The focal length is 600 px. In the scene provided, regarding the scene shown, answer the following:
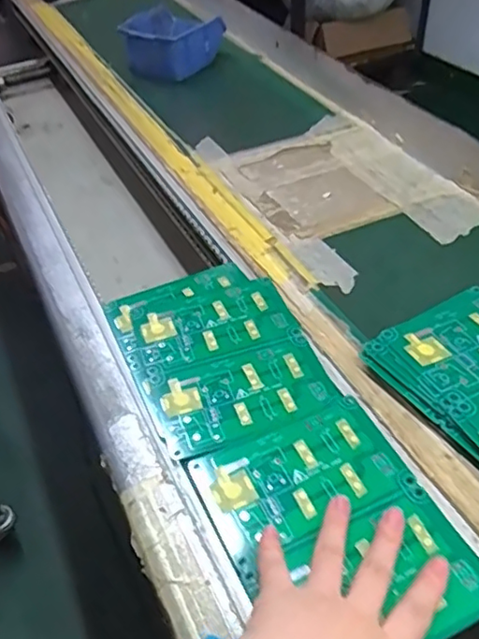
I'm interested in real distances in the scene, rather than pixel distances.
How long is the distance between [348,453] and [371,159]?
16.93 inches

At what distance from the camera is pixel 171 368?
1.621ft

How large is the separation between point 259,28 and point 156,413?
2.324ft

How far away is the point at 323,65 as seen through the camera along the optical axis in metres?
0.827

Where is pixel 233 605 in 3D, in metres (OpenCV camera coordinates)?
(-0.004, 0.170, 0.354)

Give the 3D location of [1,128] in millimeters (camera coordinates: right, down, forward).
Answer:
(-335, -269, 839)

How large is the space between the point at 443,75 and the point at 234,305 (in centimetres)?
225.4

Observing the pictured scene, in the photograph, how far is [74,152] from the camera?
1010 mm

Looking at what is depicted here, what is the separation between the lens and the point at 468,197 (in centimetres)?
66.3

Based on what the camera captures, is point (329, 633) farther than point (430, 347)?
No

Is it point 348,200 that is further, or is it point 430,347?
point 348,200

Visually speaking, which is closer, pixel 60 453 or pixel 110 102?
pixel 110 102

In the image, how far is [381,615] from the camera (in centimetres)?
33.7

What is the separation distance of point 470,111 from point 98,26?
1.620m

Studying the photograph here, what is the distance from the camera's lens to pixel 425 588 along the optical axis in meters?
0.350

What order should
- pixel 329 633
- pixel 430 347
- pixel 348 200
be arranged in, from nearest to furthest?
pixel 329 633, pixel 430 347, pixel 348 200

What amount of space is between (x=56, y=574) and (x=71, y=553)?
0.058 m

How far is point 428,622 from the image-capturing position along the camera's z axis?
0.339 meters

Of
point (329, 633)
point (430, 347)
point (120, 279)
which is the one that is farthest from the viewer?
point (120, 279)

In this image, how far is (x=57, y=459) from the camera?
1.526 meters

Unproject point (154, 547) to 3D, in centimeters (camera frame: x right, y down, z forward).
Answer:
(-5.4, 14.6, 38.0)

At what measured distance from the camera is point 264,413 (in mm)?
453

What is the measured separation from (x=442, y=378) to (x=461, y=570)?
13.3 cm
